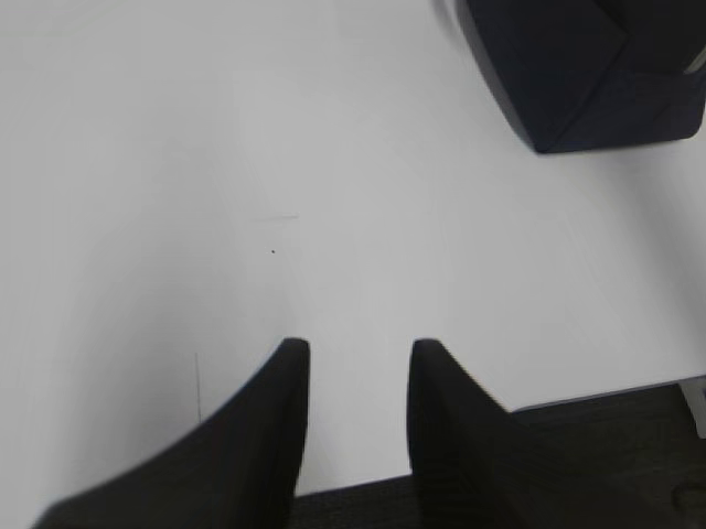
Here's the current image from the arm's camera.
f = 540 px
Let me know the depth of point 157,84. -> Approximately 45.8 centimeters.
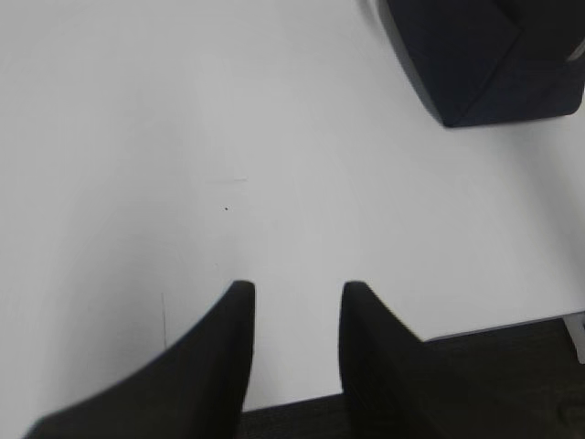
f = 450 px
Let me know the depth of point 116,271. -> Approximately 35.2 centimeters.
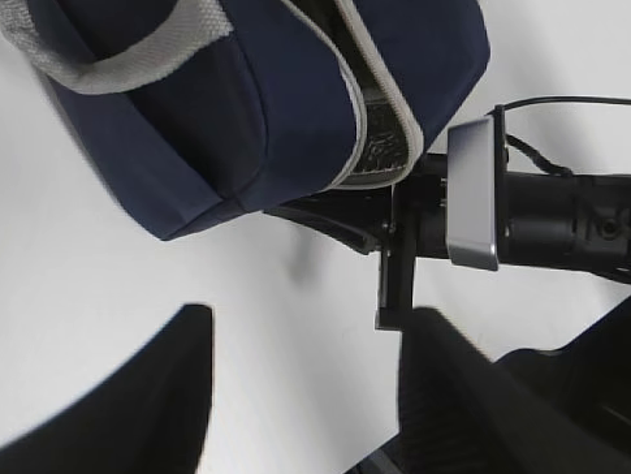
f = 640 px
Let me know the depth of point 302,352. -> Approximately 46.2 centimeters.
